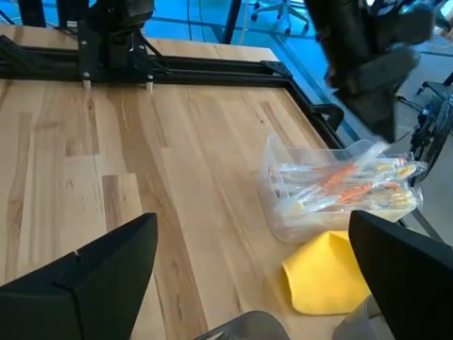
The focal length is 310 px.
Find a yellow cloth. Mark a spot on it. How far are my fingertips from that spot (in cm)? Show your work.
Where the fingertips would meet: pixel (259, 222), depth ~ 10.9 cm
Yellow cloth: pixel (328, 286), depth ~ 37.2 cm
Forward = object depth - fingertip depth = 37.2 - 10.9 = 26.3 cm
Right of the fingertips ~ 11.0 cm
Down from the fingertips ~ 12.4 cm
Total distance = sqrt(forward**2 + right**2 + down**2) = sqrt(26.3**2 + 11.0**2 + 12.4**2) = 31.1 cm
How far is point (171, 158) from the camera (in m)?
0.464
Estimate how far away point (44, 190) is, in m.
0.373
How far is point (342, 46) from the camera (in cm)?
31.5
